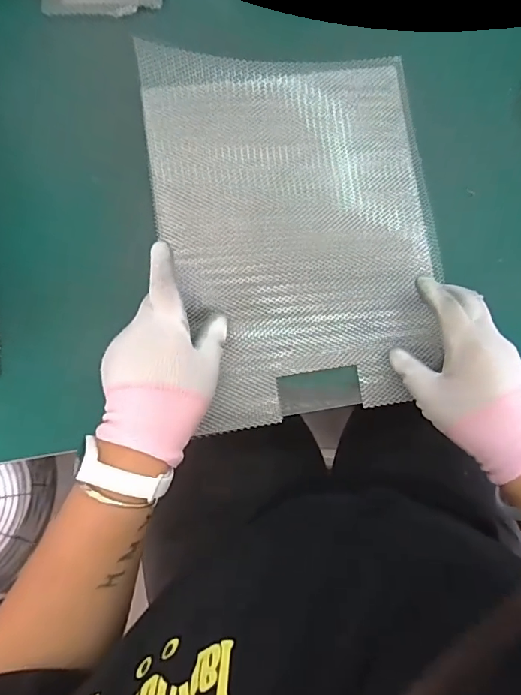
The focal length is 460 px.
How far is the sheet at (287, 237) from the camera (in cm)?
42.7
